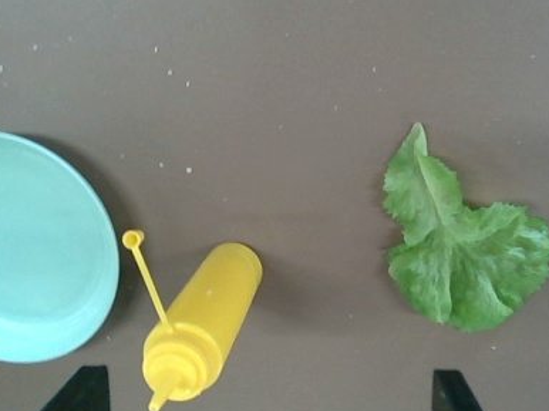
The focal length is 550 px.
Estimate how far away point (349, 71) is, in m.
0.408
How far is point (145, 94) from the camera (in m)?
0.426
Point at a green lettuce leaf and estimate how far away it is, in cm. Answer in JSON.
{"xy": [468, 265], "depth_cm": 42.5}
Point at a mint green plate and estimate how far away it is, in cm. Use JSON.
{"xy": [3, 251], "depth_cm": 46.5}
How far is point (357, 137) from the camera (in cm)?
41.9
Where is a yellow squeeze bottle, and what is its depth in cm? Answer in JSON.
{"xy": [187, 349], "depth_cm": 30.7}
